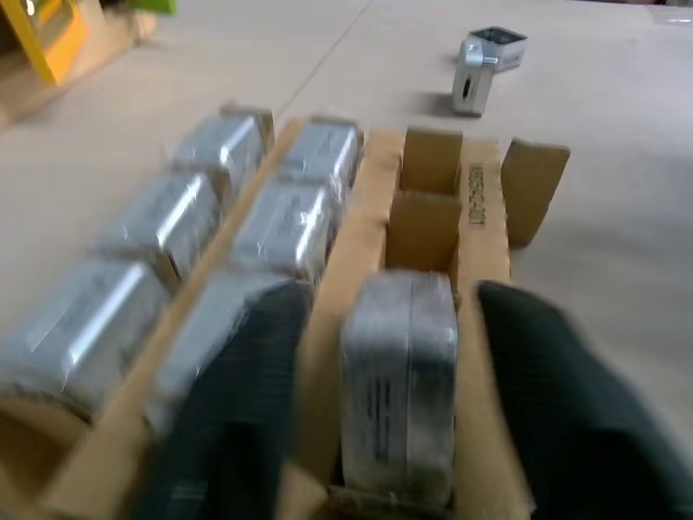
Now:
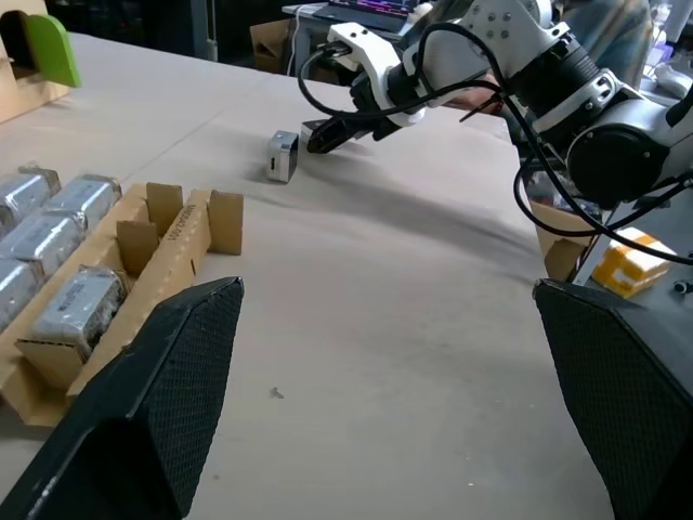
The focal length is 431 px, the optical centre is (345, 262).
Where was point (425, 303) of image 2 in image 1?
out of view
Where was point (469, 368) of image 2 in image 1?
out of view
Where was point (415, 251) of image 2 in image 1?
out of view
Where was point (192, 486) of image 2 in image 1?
on the gripper
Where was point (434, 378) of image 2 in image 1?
out of view
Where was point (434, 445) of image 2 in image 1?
out of view
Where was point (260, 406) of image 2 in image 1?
out of view
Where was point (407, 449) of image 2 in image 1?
out of view
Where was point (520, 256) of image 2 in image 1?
out of view
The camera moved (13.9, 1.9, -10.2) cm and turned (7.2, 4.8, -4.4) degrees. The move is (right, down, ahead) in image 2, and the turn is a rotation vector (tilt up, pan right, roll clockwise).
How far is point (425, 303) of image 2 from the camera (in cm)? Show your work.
Same point in image 1: out of view, so can't triangulate
Depth ≈ 30.5 cm
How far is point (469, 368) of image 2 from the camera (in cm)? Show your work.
Same point in image 1: out of view, so can't triangulate
Depth ≈ 26.3 cm
